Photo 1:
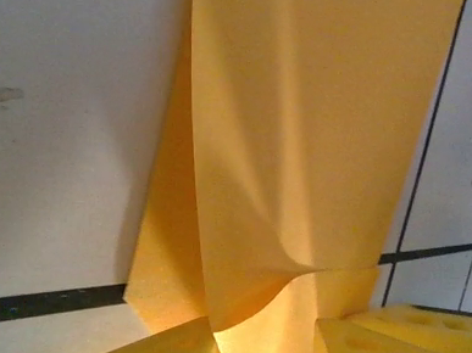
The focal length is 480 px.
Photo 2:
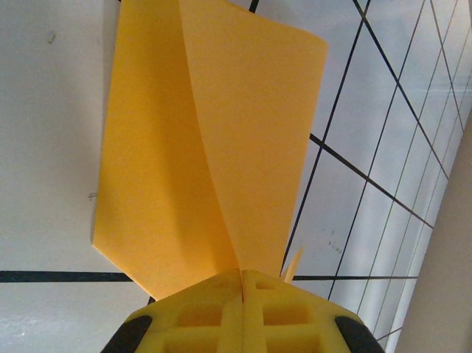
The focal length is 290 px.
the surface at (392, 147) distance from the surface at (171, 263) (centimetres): 27.5
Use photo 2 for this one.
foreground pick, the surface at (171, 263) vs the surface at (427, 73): surface at (171, 263)
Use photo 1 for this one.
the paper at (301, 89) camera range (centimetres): 10.9
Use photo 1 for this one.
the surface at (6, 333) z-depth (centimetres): 7.5
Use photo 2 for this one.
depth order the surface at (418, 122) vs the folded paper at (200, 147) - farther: surface at (418, 122)
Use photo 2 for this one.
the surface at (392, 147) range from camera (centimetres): 31.1
